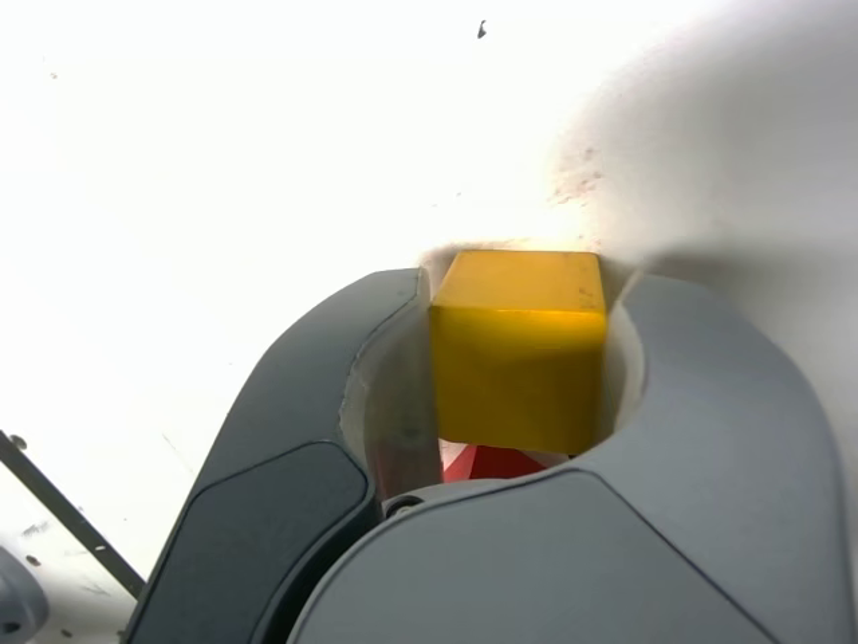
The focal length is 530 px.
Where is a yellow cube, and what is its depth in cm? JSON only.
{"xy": [519, 322], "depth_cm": 11.3}
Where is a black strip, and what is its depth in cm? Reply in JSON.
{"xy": [94, 540], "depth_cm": 28.0}
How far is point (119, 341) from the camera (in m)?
0.21
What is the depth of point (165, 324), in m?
0.20
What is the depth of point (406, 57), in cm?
13.7
